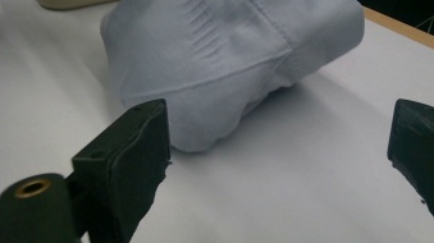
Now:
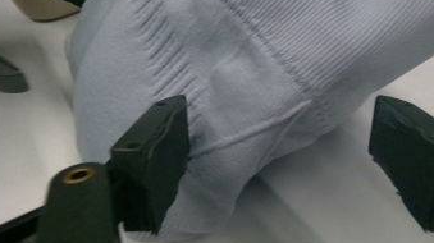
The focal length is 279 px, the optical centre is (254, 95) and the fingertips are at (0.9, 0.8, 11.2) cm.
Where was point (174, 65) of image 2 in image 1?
[207, 29]
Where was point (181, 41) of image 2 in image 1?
[212, 15]
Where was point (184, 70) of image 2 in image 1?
[213, 33]
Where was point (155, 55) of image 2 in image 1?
[194, 22]
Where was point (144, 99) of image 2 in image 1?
[185, 47]
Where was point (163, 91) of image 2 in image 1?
[199, 43]
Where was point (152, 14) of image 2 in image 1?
out of view
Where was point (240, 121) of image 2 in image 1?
[251, 57]
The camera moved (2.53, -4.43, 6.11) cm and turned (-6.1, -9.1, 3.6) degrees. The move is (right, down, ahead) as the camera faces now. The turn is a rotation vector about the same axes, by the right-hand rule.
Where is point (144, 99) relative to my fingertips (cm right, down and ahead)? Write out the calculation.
Match in image 1: (185, 47)
Lens distortion: small
Corrected for the turn = (185, 47) rotated by (6.1, 9.1, -3.6) degrees = (226, 21)
Disparity in x = 226 - 144 = 82 px
Pixels from centre = 226 - 254 = -28 px
Depth = (focal length * move right - pixels from centre * move ahead) / disparity = (279 * 2.53 - (-28) * 6.11) / 82 = (705.87 - (-171.08)) / 82 = 876.95 / 82 = 10.7 cm
Right of the camera = (x - centre x) * depth / focal length = (144 - 254) * 10.7 / 279 = -4.2 cm
Down from the camera = (y - centre y) * depth / focal length = (99 - 95) * 10.7 / 279 = 0.2 cm
From the fingertips = (right, down, depth) - fingertips = (-4.2, 0.2, 10.7) - (0.9, 0.8, 11.2) = (-5.1, -0.6, -0.5) cm
If I closed now, would that point be between the fingertips? no
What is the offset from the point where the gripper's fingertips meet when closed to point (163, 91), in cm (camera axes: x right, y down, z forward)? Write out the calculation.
Match in image 1: (199, 43)
Lens distortion: small
Corrected for the turn = (199, 43) rotated by (6.1, 9.1, -3.6) degrees = (239, 15)
Disparity in x = 239 - 163 = 76 px
Pixels from centre = 239 - 254 = -15 px
Depth = (focal length * move right - pixels from centre * move ahead) / disparity = (279 * 2.53 - (-15) * 6.11) / 76 = (705.87 - (-91.65)) / 76 = 797.52 / 76 = 10.5 cm
Right of the camera = (x - centre x) * depth / focal length = (163 - 254) * 10.5 / 279 = -3.4 cm
Down from the camera = (y - centre y) * depth / focal length = (91 - 95) * 10.5 / 279 = -0.2 cm
From the fingertips = (right, down, depth) - fingertips = (-3.4, -0.2, 10.5) - (0.9, 0.8, 11.2) = (-4.3, -1.0, -0.7) cm
If I closed now, would that point be between the fingertips? maybe
